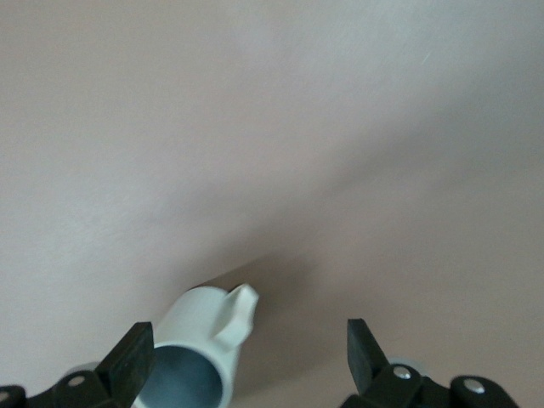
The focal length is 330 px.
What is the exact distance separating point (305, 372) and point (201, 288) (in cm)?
15.2

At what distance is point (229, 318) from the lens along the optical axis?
0.269 metres

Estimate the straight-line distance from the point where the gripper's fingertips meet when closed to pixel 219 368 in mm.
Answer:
103

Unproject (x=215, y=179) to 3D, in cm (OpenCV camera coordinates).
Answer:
(-5.6, -2.5, 31.7)

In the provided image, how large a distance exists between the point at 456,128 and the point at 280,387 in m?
0.326

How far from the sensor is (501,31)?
272 millimetres

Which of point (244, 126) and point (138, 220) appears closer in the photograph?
point (244, 126)

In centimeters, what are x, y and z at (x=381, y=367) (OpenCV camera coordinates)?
(3.7, 5.5, 11.2)

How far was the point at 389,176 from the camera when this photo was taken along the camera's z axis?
30.8 centimetres

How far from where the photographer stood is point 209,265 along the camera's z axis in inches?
13.35

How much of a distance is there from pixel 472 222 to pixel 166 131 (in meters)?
0.303

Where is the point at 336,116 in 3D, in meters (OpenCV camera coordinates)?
(0.056, -0.081, 0.299)

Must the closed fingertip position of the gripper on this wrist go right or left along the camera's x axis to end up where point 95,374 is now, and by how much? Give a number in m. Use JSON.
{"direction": "left", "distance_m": 0.048}

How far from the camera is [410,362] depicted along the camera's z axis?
354 millimetres

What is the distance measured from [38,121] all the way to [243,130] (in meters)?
0.199

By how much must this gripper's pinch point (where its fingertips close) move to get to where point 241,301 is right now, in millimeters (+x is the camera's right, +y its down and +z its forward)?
(-18, 25, 126)

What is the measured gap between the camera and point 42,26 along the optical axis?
292mm

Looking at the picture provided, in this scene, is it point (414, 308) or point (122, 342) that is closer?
point (122, 342)

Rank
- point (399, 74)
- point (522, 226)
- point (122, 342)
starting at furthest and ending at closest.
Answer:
point (522, 226), point (399, 74), point (122, 342)

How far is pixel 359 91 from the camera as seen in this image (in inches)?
11.50

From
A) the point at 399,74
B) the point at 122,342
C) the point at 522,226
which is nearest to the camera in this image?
the point at 122,342

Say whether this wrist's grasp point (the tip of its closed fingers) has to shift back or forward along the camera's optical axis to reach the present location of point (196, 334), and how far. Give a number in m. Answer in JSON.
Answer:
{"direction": "forward", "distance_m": 0.092}

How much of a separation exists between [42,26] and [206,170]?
0.192 meters

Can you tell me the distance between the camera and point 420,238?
0.321 metres

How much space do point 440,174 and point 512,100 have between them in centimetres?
8.5

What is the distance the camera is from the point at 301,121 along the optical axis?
0.302m

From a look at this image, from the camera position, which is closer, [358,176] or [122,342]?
[122,342]
